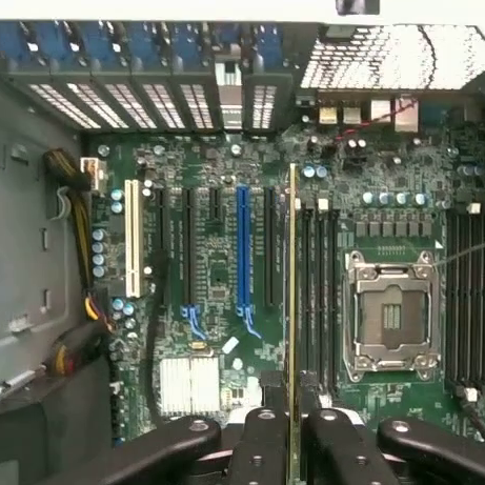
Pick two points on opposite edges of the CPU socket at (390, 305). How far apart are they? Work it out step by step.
True size ≈ 8.5 cm
Edge pixels: (390, 263), (392, 371)
Size in pixels = √((392 - 390)² + (371 - 263)²) = 108 px
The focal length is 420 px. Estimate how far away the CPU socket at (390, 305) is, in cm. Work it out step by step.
Distance from the camera = focal length × true size / size in pixels = 420 × 8.5 / 108 = 33.1 cm
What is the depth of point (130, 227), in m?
0.30
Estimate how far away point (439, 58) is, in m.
0.23
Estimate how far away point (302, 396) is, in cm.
13.1
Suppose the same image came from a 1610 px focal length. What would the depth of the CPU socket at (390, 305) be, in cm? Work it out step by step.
Distance from the camera = focal length × true size / size in pixels = 1610 × 8.5 / 108 = 126.7 cm
